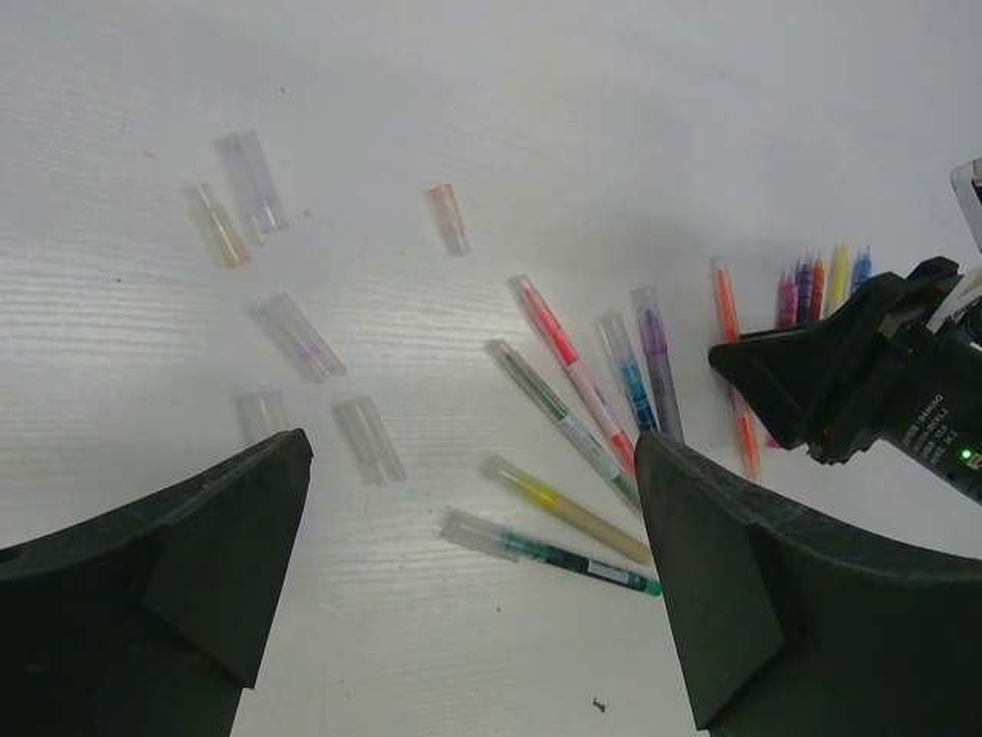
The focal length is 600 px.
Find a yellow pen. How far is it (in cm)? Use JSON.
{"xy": [502, 472], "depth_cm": 30.2}
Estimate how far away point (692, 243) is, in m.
0.362
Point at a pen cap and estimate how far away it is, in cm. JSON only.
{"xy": [356, 413], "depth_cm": 26.7}
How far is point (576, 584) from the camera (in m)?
0.325
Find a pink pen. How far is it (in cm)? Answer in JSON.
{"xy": [533, 303], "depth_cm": 30.6}
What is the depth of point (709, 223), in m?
0.369
